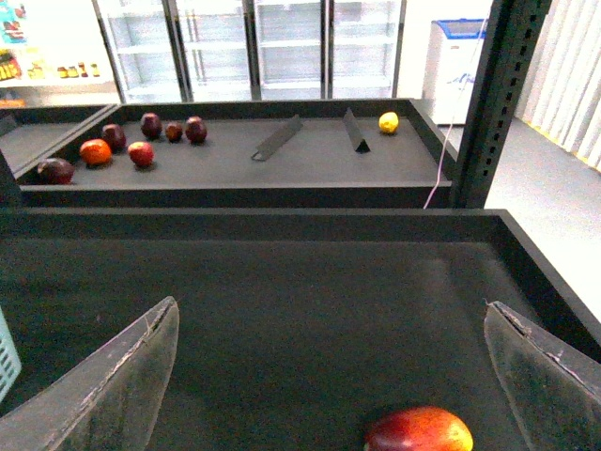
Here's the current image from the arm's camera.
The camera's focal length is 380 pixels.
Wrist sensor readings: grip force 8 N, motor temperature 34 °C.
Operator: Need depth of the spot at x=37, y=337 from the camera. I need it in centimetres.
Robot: Depth: 59.1 centimetres.
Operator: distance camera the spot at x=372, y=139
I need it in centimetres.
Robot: The spot at x=372, y=139 sits about 132.9 centimetres away.
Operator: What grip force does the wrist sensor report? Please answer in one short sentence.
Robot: The reported grip force is 8 N.
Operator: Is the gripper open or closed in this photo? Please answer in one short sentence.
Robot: The gripper is open.
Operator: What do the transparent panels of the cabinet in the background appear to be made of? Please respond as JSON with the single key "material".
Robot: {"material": "glass"}
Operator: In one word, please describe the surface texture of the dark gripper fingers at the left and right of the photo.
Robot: Ridged
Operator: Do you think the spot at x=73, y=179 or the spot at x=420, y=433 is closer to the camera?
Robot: I'd say the spot at x=420, y=433.
